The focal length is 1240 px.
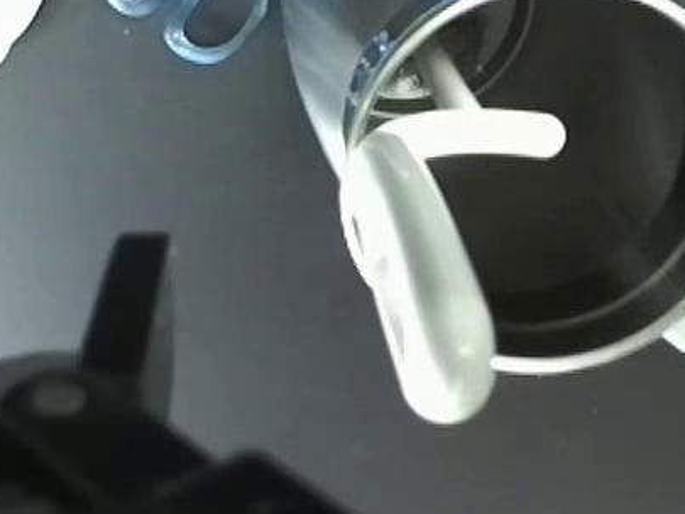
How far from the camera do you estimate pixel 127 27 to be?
1.526ft

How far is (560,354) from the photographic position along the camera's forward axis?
0.867 ft

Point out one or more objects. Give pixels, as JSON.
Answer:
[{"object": "white utensil", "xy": [432, 278]}]

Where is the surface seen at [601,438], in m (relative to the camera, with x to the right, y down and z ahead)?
(0.110, 0.077, 0.547)

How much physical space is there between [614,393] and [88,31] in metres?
0.266

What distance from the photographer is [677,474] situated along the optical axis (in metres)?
0.556

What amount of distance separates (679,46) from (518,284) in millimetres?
64

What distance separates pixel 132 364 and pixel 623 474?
0.458m

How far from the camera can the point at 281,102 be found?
1.577ft

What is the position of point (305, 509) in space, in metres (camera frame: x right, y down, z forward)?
(-0.003, 0.019, 0.095)

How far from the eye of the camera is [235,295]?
510mm

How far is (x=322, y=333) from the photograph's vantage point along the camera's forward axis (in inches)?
20.46

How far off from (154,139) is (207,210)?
3.6 cm

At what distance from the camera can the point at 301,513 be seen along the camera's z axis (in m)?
0.094

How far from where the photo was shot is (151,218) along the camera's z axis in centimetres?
49.5
